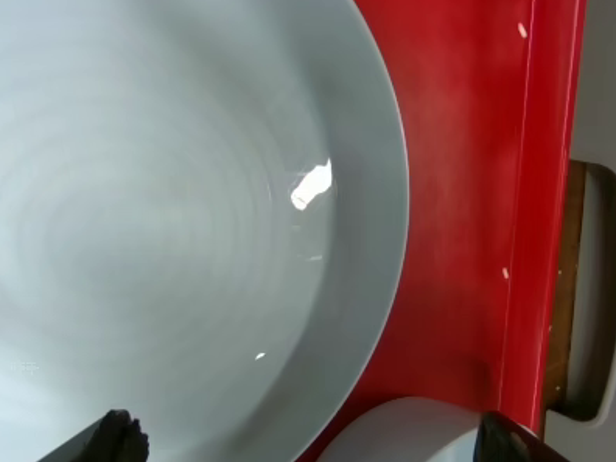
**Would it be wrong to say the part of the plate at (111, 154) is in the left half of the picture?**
no

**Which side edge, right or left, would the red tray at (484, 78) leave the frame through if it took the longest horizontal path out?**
left

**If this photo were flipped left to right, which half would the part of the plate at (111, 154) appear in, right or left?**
right

